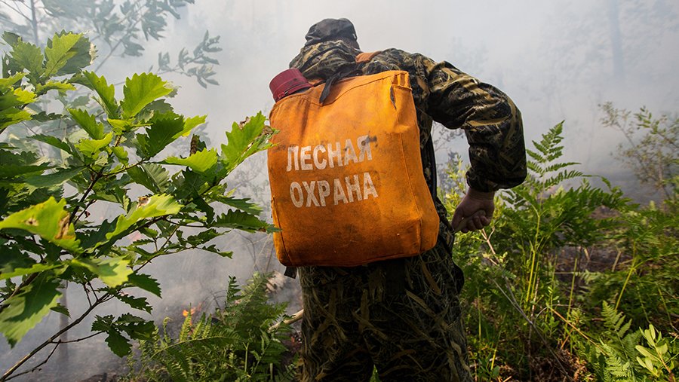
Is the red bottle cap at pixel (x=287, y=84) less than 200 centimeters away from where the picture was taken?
yes

